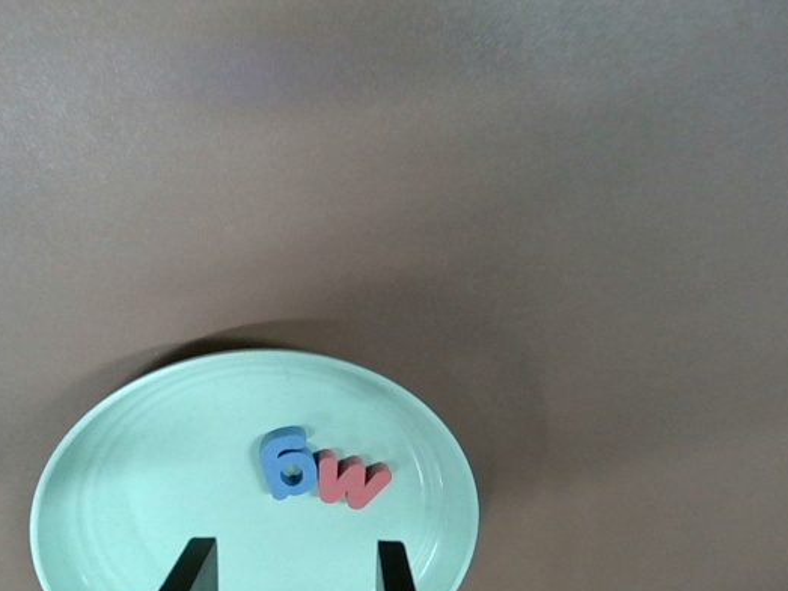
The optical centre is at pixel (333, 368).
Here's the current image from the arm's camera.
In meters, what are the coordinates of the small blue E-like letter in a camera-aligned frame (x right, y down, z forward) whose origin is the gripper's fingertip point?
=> -0.010, -0.015, 0.105
